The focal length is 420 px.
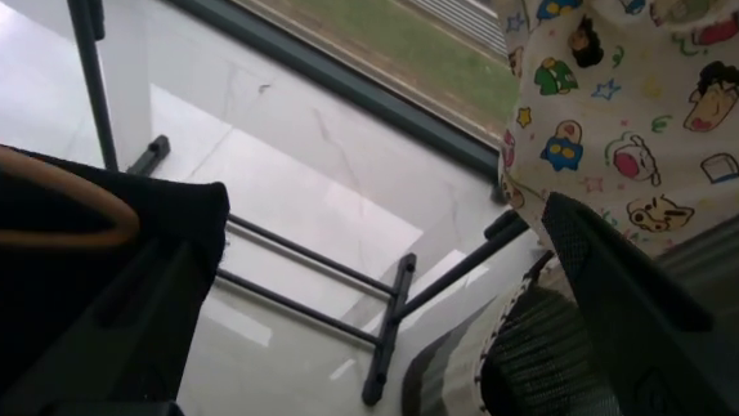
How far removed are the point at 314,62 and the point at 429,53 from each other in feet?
1.144

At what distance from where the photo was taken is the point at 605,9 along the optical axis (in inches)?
17.50

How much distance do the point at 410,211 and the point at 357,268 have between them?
26.0 centimetres

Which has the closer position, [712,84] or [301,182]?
[712,84]

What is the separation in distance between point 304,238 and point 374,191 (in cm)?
27.0

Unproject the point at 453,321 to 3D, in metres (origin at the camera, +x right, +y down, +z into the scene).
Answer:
(0.216, 0.291, 1.076)

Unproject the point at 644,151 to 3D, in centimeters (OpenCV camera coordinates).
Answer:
(27.1, -5.6, 42.0)

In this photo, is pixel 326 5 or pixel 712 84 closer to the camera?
pixel 712 84

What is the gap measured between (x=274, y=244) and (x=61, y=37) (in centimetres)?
77.6

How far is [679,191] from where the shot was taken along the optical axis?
40.0 centimetres

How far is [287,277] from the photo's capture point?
3.163ft

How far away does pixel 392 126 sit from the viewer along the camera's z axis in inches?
53.33

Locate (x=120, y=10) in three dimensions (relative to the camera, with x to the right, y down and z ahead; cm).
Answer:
(-71.3, -56.5, 115.6)

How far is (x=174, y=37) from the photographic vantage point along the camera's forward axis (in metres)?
1.190

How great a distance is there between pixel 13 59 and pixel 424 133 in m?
1.104

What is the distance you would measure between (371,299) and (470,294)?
0.982 ft

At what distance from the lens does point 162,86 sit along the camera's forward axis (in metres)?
1.089

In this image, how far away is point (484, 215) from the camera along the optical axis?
1.326m

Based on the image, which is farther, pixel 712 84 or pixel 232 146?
pixel 232 146

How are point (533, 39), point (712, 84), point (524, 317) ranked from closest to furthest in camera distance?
point (712, 84) < point (533, 39) < point (524, 317)

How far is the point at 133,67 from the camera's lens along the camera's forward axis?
108.0 centimetres

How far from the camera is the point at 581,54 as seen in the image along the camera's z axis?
47.8cm

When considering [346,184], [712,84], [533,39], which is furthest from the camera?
[346,184]
